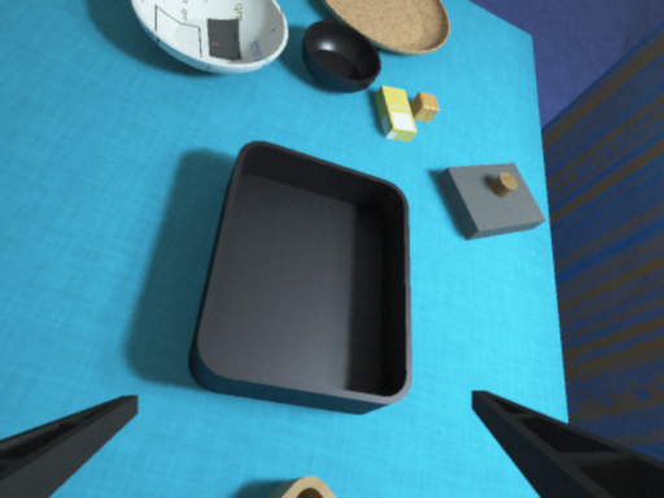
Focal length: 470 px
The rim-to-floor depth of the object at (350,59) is 1.3 inches.
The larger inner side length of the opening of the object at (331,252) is 8.7 inches.
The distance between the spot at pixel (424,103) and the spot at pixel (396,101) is 1.7 inches.
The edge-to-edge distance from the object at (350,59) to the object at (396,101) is 0.5 inches.
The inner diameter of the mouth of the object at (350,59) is 3.9 inches.
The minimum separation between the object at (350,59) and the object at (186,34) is 1.0 inches.
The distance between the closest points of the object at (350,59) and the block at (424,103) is 2.5 inches.
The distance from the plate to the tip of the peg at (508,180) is 0.8 inches.
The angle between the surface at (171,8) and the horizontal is 33 degrees.
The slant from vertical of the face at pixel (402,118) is 90 degrees.
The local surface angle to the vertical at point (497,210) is 90 degrees.
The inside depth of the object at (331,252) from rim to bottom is 2.0 inches.
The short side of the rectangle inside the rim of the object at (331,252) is 6.7 inches.
